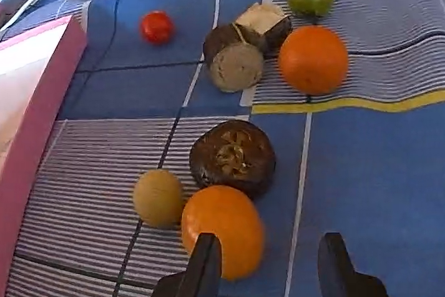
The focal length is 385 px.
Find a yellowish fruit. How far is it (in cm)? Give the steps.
Pixel: (159, 199)
Edges: (151, 226), (166, 169)
Apparent size = sqrt((166 - 151)^2 + (226 - 169)^2) = 59 px
Physical size ≈ 2.8 cm
Depth = focal length * physical size / apparent size = 385 * 2.8 / 59 = 18.3 cm
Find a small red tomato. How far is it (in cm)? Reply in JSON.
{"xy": [157, 27], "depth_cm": 27.2}
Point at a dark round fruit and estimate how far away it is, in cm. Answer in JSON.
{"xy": [234, 158], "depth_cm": 17.4}
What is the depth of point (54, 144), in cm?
23.6
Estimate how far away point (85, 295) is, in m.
0.161
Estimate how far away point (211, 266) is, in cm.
10.3
